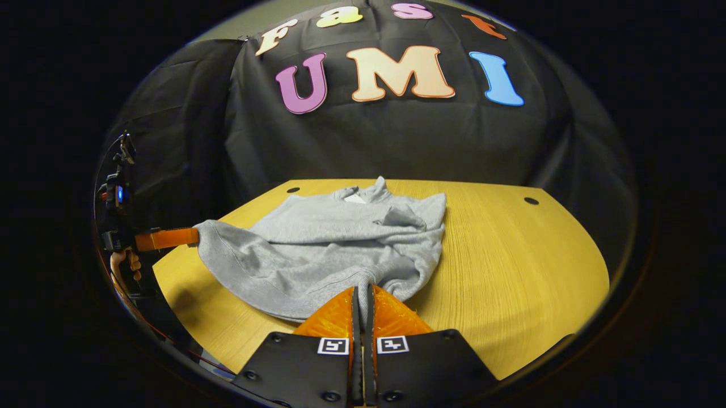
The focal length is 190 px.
(1) In the actual world, the spot at column 328, row 178 is how far from the spot at column 442, row 327?
Solution: about 742 mm
(2) What's the depth of the spot at column 442, row 327 in this frame?
Solution: about 159 mm
(3) what is distance of the spot at column 298, row 321 to the camera
Solution: about 160 mm
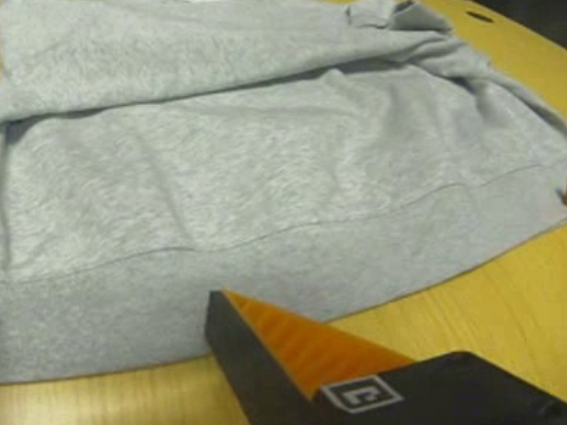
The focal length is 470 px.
(4) In the actual world, the spot at column 200, row 183 is how far from the spot at column 170, row 99?
Solution: about 87 mm
(5) What's the depth of the spot at column 170, row 99 in this frame?
Solution: about 267 mm
(6) what is distance of the spot at column 118, row 211 to the camera
Solution: about 184 mm
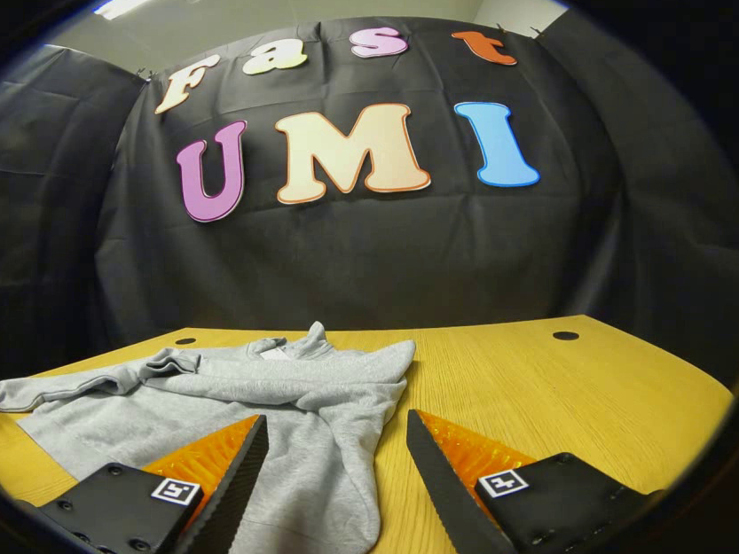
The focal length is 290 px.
(7) In the actual world, the spot at column 357, row 125 is how far from the spot at column 438, row 249?
Solution: about 401 mm
(8) What's the depth of the spot at column 410, row 202 in this frame?
Solution: about 624 mm
(9) what is distance of the spot at column 438, row 249 to the camera
Solution: about 625 mm
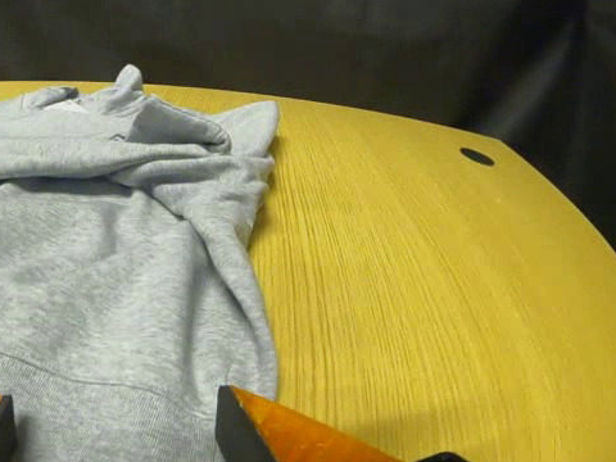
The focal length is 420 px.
(10) In the actual world, the spot at column 307, row 354 is how far from the spot at column 125, row 63?
Solution: about 595 mm
(11) What's the depth of the spot at column 62, row 49 in this frame?
Solution: about 531 mm
(12) what is distance of the spot at column 412, row 383 to the camera
Solution: about 200 mm
